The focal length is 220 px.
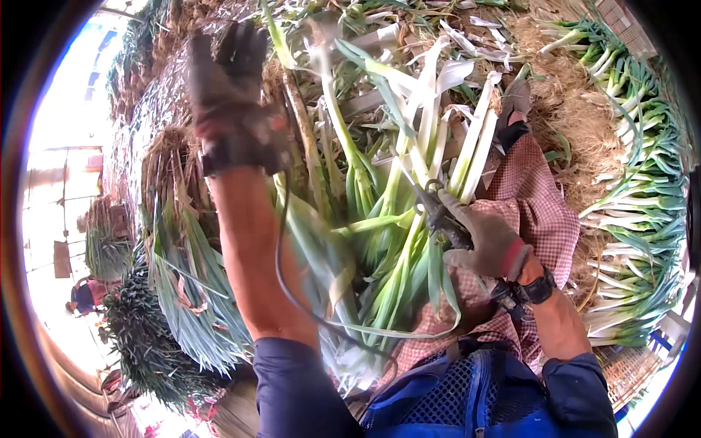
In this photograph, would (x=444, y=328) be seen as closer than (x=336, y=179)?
Yes

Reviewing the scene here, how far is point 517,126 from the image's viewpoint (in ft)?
1.747

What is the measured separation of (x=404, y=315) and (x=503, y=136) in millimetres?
615

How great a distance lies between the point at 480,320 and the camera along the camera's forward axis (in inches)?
14.26

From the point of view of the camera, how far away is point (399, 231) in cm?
45.0

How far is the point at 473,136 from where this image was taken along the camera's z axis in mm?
406

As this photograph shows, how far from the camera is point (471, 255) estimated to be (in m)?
0.281

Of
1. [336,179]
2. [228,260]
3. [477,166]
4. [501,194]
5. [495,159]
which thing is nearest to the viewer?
[228,260]

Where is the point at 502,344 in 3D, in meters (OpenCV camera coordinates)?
(0.247, 0.221, 0.302)

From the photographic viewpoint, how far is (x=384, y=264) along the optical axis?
0.452 meters

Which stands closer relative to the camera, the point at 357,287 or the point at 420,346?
the point at 420,346

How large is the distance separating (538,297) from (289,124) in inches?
24.04

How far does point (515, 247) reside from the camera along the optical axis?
0.837 feet

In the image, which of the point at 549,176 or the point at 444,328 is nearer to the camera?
the point at 444,328

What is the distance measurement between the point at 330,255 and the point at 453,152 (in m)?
0.340

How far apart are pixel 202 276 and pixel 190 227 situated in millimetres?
152

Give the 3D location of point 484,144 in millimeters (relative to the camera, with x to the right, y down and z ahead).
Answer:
(249, -163, 401)

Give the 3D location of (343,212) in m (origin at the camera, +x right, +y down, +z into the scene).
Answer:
(-0.051, -0.022, 0.515)

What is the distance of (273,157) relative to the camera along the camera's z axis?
19.0 cm

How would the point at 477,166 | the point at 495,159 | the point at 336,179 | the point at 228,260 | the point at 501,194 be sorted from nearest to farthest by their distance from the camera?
the point at 228,260
the point at 477,166
the point at 336,179
the point at 501,194
the point at 495,159

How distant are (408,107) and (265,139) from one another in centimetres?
33.7

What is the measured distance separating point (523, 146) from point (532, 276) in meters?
0.468

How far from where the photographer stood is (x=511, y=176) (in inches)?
21.04
